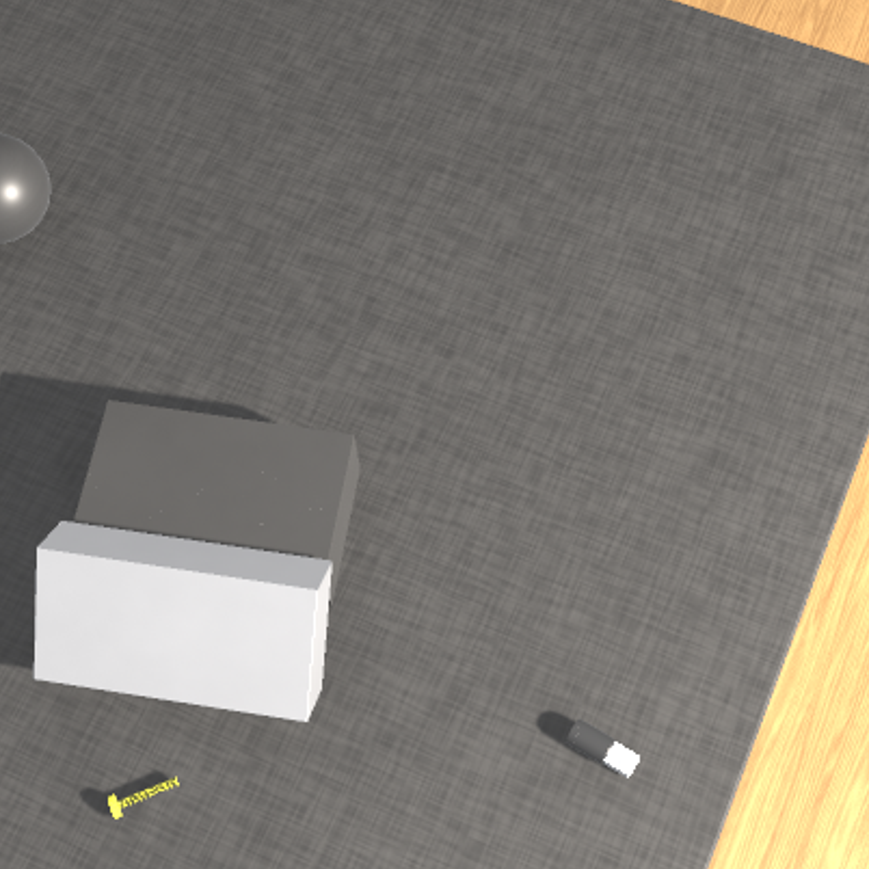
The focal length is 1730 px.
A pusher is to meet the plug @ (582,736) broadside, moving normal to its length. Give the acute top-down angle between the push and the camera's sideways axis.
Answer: 53°
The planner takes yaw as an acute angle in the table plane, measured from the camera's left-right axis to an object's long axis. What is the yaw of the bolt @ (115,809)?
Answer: 22°
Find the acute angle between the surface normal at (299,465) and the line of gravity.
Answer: 0°
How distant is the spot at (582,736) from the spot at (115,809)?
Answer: 24.6 cm
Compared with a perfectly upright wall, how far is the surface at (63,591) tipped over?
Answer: 45°
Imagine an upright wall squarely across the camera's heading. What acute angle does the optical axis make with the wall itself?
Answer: 25°
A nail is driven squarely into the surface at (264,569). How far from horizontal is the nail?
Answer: 45°
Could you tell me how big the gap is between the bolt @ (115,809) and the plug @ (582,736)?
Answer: 20.4 cm
